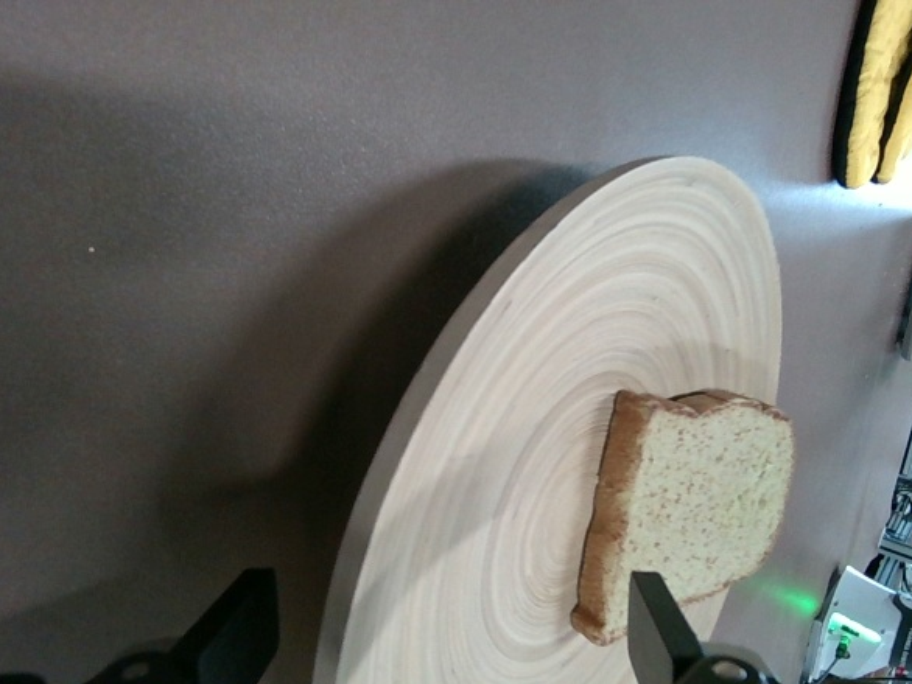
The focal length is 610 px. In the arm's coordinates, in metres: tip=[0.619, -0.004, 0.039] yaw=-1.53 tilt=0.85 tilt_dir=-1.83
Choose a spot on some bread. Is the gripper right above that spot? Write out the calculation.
Bread: pixel (698, 465)
Going straight down, the gripper lands at: (415, 584)
Error right in the picture ~ 0.167 m
Error up in the picture ~ -0.021 m (measured in the arm's xy plane; from this camera angle, the point appears above the landing spot)
Picture right, in the arm's axes = (cos(yaw), sin(yaw)) = (cos(-1.53), sin(-1.53)) = (0.041, -0.999)
Picture up, in the arm's axes = (-sin(yaw), cos(yaw)) = (0.999, 0.041)
Move = error right * picture right + error up * picture up = 0.167 * (0.041, -0.999) + (-0.021) * (0.999, 0.041) = (-0.014, -0.168) m
Goal = tip + move = (0.619, -0.004) + (-0.014, -0.168) = (0.605, -0.172) m
Length of the move = sqrt((-0.014)**2 + (-0.168)**2) = 0.169 m
Lined up (within 0.02 m)? 0.169 >= 0.02, so no
